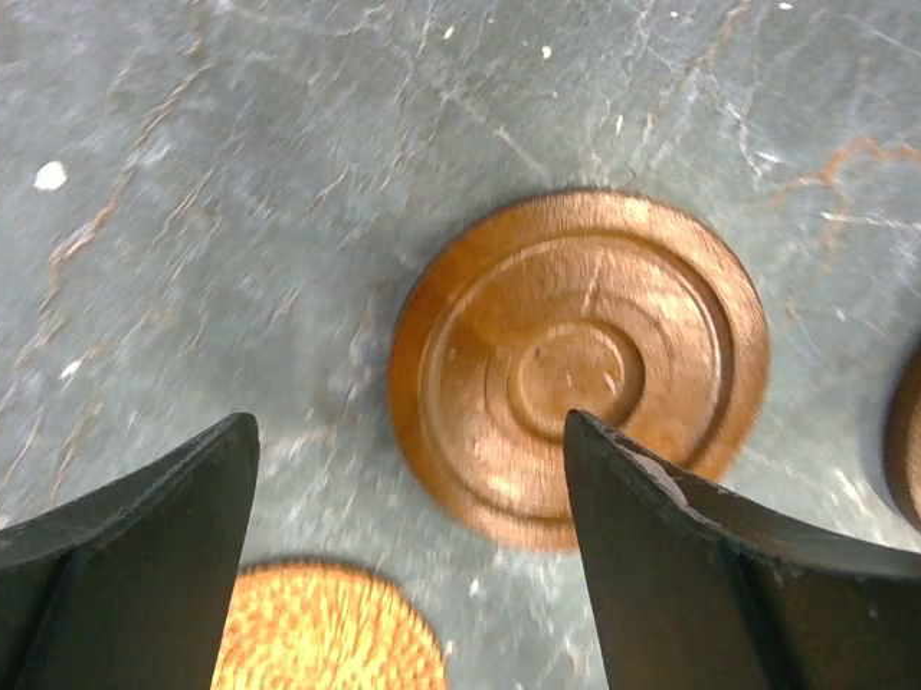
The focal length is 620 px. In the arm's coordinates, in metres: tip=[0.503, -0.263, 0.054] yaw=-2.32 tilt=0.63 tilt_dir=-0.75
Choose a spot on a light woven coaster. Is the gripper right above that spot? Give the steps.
Light woven coaster: pixel (327, 631)
Where the gripper would land: (407, 387)
Offset right in the image ≈ -0.028 m
Offset up in the image ≈ -0.089 m
Image right, in the arm's axes = (cos(yaw), sin(yaw)) = (cos(-2.32), sin(-2.32)) = (-0.681, -0.732)
Image up, in the arm's axes = (-sin(yaw), cos(yaw)) = (0.732, -0.681)
Move = offset right × image right + offset up × image up = -0.028 × (-0.681, -0.732) + (-0.089) × (0.732, -0.681) = (-0.046, 0.081) m
Goal = tip + move = (0.503, -0.263) + (-0.046, 0.081) = (0.457, -0.182) m
Distance to move = √((-0.046)² + 0.081²) = 0.093 m
Lined up (within 0.02 m)? 0.093 ≥ 0.02, so no
